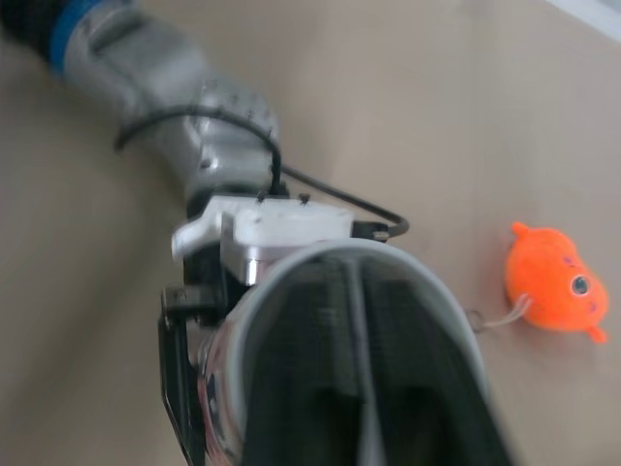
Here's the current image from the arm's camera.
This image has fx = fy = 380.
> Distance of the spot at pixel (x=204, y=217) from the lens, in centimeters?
Around 18.4 cm
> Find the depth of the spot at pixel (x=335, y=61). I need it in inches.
Around 14.4 in
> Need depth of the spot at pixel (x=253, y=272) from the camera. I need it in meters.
Around 0.140 m
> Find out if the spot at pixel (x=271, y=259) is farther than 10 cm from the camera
Yep
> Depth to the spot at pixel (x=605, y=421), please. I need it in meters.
Around 0.298 m
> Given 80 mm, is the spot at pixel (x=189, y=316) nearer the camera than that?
Nope
